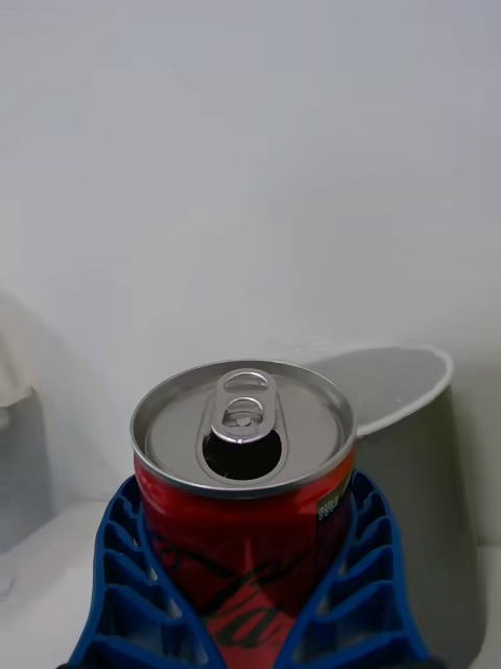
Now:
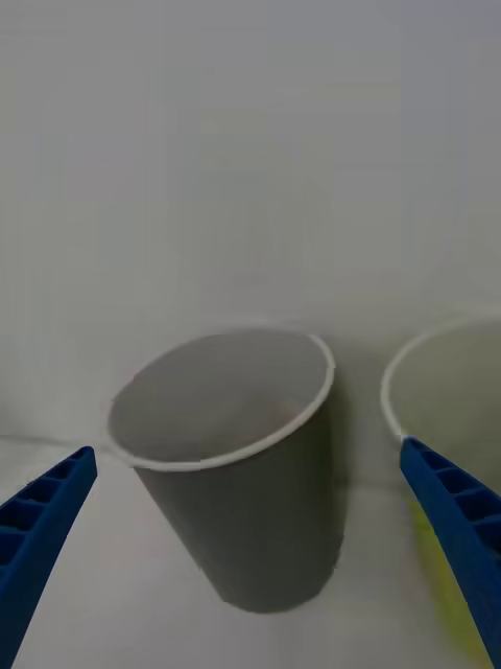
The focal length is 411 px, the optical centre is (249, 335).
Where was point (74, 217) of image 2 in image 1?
[188, 265]
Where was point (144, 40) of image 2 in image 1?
[255, 104]
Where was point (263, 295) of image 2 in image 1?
[367, 314]
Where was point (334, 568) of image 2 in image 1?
[484, 646]
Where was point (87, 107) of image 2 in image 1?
[205, 167]
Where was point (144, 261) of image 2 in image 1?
[249, 297]
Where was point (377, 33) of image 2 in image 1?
[463, 47]
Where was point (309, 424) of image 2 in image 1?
[435, 411]
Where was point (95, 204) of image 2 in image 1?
[207, 249]
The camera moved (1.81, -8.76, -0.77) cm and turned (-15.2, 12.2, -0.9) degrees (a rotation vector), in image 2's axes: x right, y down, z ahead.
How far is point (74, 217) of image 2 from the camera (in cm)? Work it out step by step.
Match in image 1: (188, 265)
Lens distortion: small
Corrected for the turn = (188, 265) rotated by (15.2, -12.2, 0.9) degrees = (86, 134)
Shift in y = 134 − 217 = -83 px
Pixels from centre = 134 − 335 = -201 px
Depth = (focal length × move down − pixels from centre × move ahead) / shift = (411 × (-8.76) − (-201) × (-0.77)) / (-83) = (-3600.36 − 154.77) / (-83) = -3755.13 / (-83) = 45.2 cm
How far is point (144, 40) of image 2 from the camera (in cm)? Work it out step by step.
Match in image 1: (255, 104)
Lens distortion: small
Corrected for the turn = (255, 104) rotated by (15.2, -12.2, 0.9) degrees = (163, -78)
Shift in y = -78 − 40 = -118 px
Pixels from centre = -78 − 335 = -413 px
Depth = (focal length × move down − pixels from centre × move ahead) / shift = (411 × (-8.76) − (-413) × (-0.77)) / (-118) = (-3600.36 − 318.01) / (-118) = -3918.37 / (-118) = 33.2 cm
